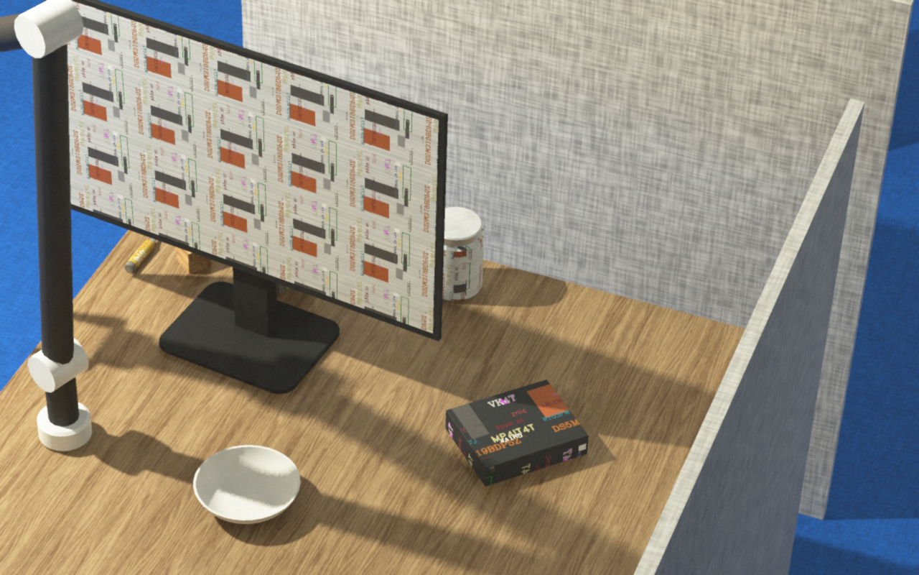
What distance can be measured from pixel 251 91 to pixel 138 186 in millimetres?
296

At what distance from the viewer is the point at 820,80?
364.4cm

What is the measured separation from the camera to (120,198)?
3.492m

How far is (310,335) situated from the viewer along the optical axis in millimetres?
3537

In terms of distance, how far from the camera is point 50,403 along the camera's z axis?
332.1 cm

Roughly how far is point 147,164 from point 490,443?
61.2cm

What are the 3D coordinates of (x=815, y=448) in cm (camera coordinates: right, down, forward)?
(58.6, 26.4, 408.1)

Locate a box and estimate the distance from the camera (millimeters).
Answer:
[516, 433], 3355 millimeters

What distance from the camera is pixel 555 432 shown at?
3.358 m

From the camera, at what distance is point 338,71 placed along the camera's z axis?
3968mm

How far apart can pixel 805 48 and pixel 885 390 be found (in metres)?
0.999

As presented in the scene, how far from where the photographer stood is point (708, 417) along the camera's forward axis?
2813mm

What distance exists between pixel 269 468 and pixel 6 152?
5.824 ft

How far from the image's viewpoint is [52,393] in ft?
10.844

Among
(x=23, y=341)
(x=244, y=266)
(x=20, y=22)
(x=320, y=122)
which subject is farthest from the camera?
(x=23, y=341)

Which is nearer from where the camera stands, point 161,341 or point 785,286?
point 785,286

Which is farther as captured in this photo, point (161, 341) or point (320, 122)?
point (161, 341)

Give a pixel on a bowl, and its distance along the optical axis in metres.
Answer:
[247, 484], 3.311 metres

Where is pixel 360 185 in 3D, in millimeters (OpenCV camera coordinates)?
(-130, -133, 3255)
